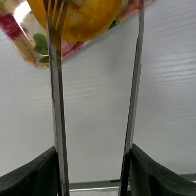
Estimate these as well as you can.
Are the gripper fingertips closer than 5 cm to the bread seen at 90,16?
No
